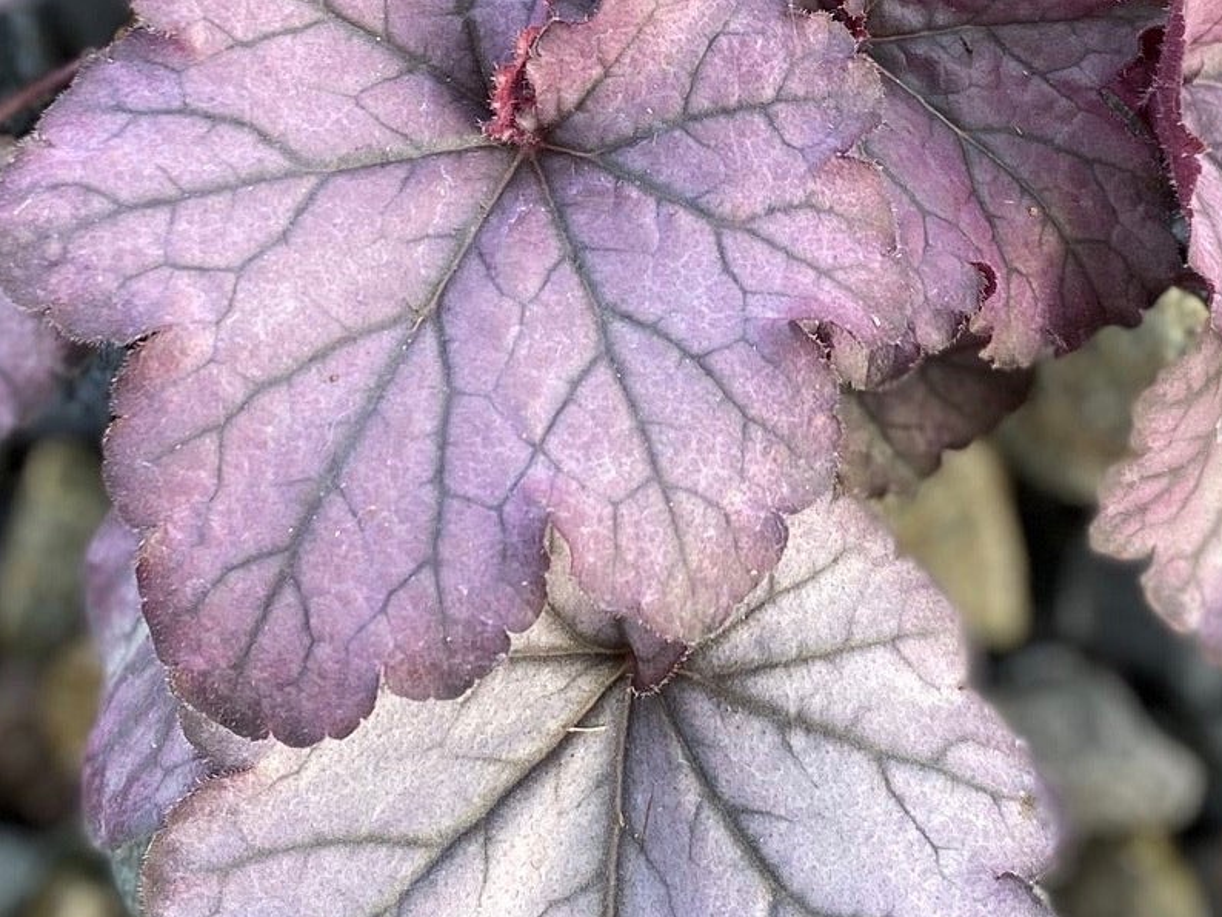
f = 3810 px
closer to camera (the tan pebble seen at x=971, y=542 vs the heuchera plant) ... The heuchera plant.
